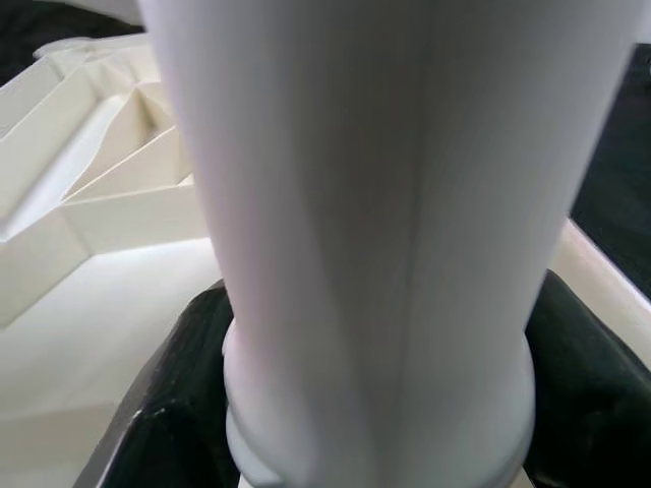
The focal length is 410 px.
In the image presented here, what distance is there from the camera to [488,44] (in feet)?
0.14

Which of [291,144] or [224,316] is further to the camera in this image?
[224,316]

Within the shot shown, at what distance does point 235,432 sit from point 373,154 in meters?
0.04

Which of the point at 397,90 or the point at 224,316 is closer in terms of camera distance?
the point at 397,90

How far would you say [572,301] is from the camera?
0.07 m

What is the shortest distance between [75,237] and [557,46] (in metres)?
0.23

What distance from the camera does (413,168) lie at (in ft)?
0.16

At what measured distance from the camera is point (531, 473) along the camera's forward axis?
0.199 ft

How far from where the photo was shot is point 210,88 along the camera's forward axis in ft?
0.16

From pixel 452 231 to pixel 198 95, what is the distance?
3.6 cm

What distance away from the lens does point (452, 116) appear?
4.7 cm

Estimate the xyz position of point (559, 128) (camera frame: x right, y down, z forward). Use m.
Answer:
(0.029, -0.013, 0.051)

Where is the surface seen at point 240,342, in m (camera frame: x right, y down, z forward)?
(-0.012, 0.015, 0.059)

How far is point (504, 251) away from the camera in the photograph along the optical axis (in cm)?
5.7

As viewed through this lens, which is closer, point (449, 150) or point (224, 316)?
point (449, 150)

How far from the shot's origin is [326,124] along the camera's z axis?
0.155 feet

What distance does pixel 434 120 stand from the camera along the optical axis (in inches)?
1.85

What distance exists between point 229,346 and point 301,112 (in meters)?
0.04

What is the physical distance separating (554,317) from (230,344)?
50mm

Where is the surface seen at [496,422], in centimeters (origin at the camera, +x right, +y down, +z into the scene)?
(2.4, 2.6, 5.8)
